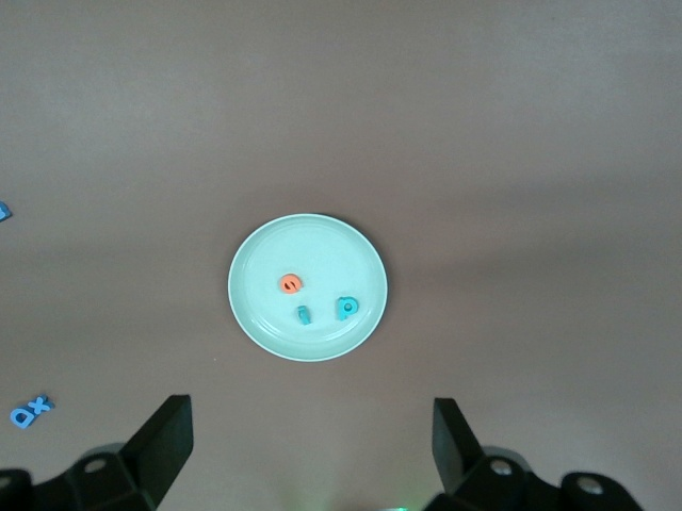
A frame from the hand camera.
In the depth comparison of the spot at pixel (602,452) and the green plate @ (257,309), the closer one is the green plate @ (257,309).
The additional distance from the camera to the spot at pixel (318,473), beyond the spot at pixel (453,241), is 11.0 cm.
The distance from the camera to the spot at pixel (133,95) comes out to 47.0 cm.
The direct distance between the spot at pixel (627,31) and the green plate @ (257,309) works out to 54.0 cm.
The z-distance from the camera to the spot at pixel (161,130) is 48.1 cm.
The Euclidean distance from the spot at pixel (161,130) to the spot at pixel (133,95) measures 4.8 cm.
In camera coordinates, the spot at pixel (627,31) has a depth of 45.3 cm.
